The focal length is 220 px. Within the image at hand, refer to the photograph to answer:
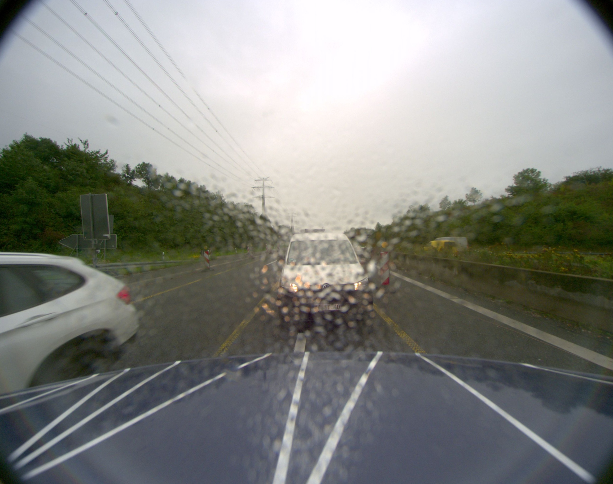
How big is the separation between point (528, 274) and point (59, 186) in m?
42.9

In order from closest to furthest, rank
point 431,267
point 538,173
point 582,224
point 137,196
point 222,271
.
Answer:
1. point 431,267
2. point 222,271
3. point 137,196
4. point 582,224
5. point 538,173

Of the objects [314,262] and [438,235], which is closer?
[314,262]

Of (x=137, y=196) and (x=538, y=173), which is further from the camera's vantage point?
(x=538, y=173)

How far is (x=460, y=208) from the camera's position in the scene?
65.3 metres

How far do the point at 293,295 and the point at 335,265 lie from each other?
7.45ft

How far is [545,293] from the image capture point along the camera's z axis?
427 cm

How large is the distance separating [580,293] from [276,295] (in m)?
5.27

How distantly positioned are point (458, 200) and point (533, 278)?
7828 cm

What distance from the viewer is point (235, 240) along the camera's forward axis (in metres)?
44.3

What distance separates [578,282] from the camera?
15.0ft

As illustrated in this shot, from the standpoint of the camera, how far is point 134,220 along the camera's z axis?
27096 millimetres

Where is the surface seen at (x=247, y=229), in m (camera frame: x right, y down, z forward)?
(-14.44, -3.66, 51.77)

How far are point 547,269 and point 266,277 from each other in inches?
371

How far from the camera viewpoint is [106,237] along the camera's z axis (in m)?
9.55

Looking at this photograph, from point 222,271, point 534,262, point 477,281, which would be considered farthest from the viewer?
point 222,271

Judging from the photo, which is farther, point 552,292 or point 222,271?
point 222,271

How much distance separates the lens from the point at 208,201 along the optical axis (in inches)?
2366

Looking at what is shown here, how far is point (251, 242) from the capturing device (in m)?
54.3

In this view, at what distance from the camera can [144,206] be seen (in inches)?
1138

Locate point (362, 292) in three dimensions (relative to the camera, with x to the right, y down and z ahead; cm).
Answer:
(100, 87, 391)

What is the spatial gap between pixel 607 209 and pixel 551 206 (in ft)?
23.6

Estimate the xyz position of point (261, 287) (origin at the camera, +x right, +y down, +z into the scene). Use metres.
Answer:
(-1.74, 1.63, 8.09)
